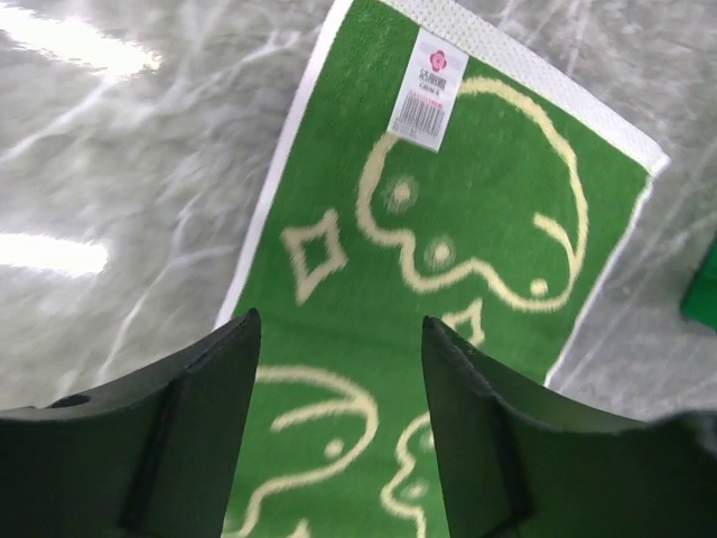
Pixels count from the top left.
Query: Guess how far the spot at pixel x=159, y=275 is from the lens. Report lengths in centimeters. Tell me briefly.
Result: Roughly 20.1 cm from the viewpoint.
Query: Depth estimate for the spot at pixel x=524, y=175, please. Report lengths in centimeters. Tell me briefly.
Result: About 25.3 cm from the camera.
Query: Say the depth of the spot at pixel x=644, y=345. Report lengths in centimeters. Tell me briefly.
Result: 35.6 cm.
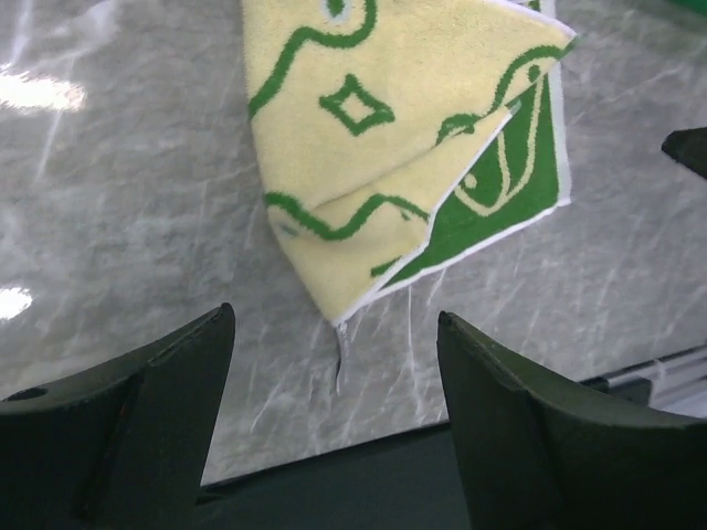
Query: Guess how far the spot at pixel x=466, y=70 is from the lens. Report lengths in centimeters. Tell me briefly.
Result: Roughly 28.1 cm from the viewpoint.
Query: Depth estimate for the spot at pixel x=35, y=481, please. Report lengths in centimeters. Tell me briefly.
Result: About 6.0 cm from the camera.
Query: Say the depth of the spot at pixel x=199, y=134. Report lengths in centimeters. Tell me briefly.
Result: 23.0 cm.
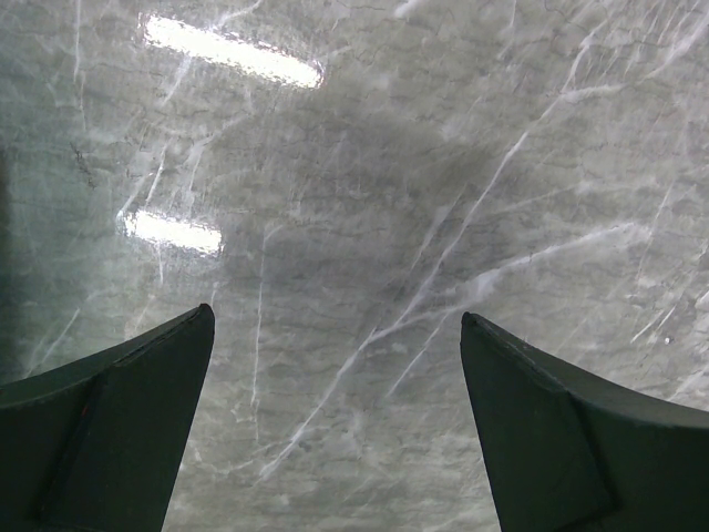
Query: Guess how far the spot at pixel x=450, y=302 is from the lens. Report lengths in centimeters. Tell me briefly.
Result: Roughly 22.4 cm from the viewpoint.
Query: Depth estimate for the spot at pixel x=79, y=198, please. Report lengths in centimeters. Tell me briefly.
Result: About 18.8 cm from the camera.
Query: Say the depth of the spot at pixel x=674, y=509. Report lengths in centimeters. Tell me briefly.
Result: 5.5 cm.
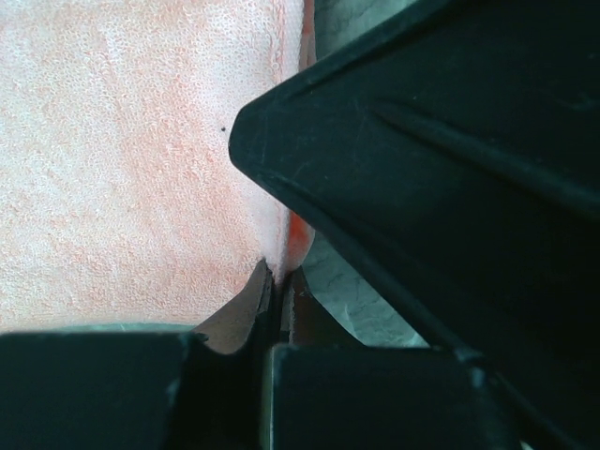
Query: Guess how far the spot at pixel x=17, y=170 is from the lens. Report lengths in centimeters. Tell me briefly.
Result: Roughly 15.6 cm from the viewpoint.
Query: Depth estimate for the spot at pixel x=285, y=48, please. Report lengths in centimeters. Tell me briefly.
Result: About 12.7 cm from the camera.
Query: Say the depth of the spot at pixel x=185, y=294. Report lengths in centimeters. Tell me briefly.
Result: 16.8 cm.
